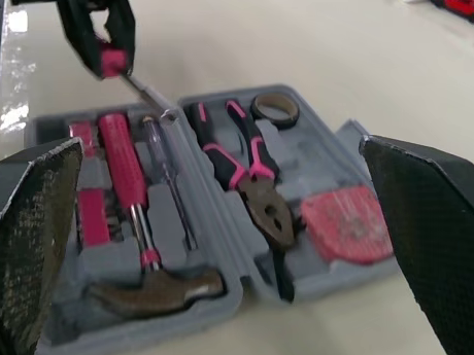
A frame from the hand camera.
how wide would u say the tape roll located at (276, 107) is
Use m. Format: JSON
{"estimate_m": 0.042}

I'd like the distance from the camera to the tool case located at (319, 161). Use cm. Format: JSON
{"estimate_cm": 31.6}

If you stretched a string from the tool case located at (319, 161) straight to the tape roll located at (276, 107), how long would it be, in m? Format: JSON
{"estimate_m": 0.073}

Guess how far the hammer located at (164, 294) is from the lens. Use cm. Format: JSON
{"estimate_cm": 22.6}

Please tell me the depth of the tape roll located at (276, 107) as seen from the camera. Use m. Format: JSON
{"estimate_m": 0.369}

